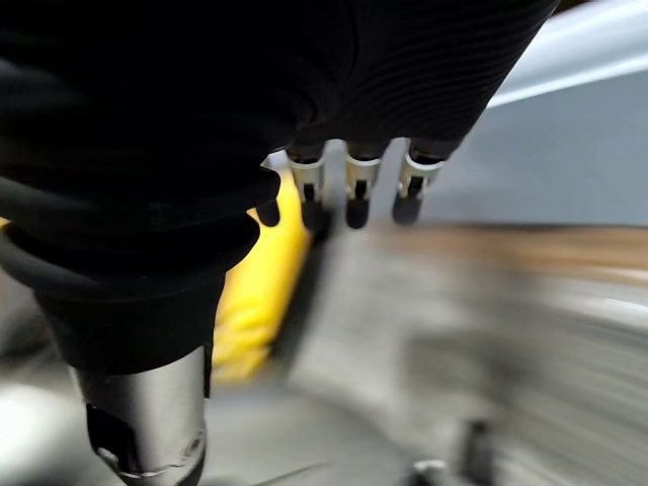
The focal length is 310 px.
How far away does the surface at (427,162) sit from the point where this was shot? approximately 11.9cm
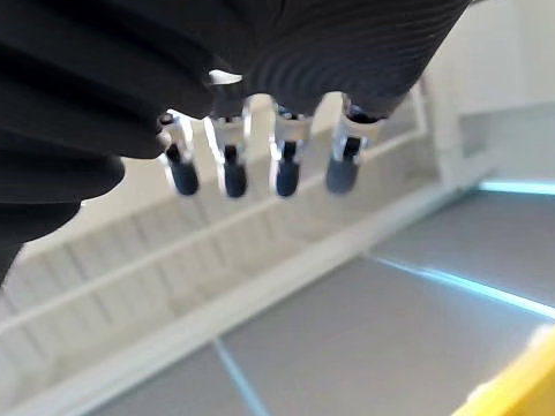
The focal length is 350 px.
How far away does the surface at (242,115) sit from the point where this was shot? approximately 15.4cm
